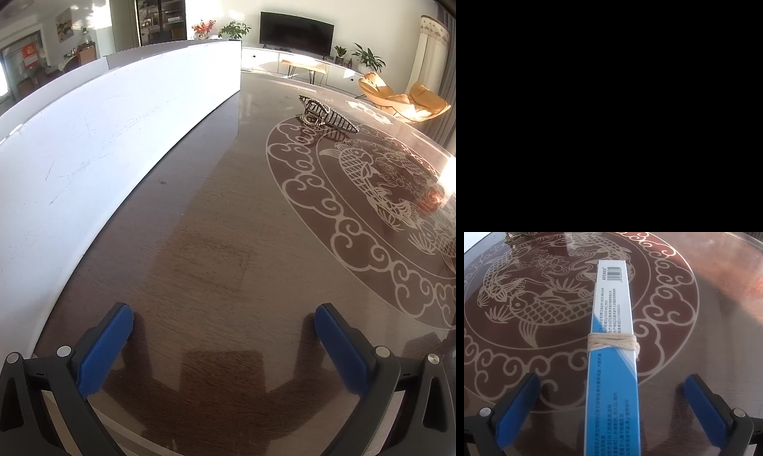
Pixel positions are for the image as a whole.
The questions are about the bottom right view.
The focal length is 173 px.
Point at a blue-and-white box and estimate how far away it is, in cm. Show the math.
Location: (612, 357)
Edge pixels: (587, 371), (637, 371)
Size in pixels = 637 − 587 = 50 px
Real size ≈ 2.5 cm
Depth = focal length × real size ÷ size in pixels = 173 × 2.5 ÷ 50 = 8.7 cm
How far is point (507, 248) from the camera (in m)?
0.241
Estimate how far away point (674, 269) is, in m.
0.192
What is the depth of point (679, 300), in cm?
16.1
